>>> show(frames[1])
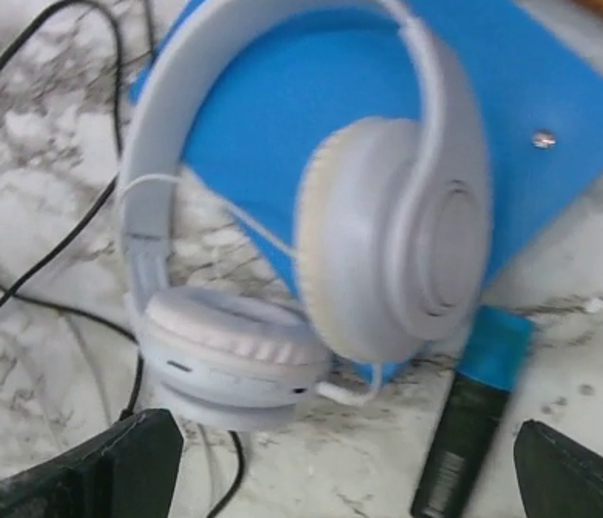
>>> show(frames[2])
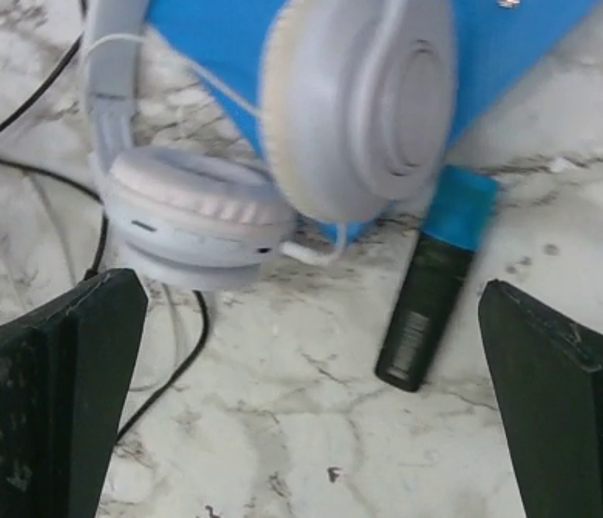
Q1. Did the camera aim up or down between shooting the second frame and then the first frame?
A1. up

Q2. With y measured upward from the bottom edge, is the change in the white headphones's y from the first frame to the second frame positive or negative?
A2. positive

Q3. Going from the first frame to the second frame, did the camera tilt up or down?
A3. down

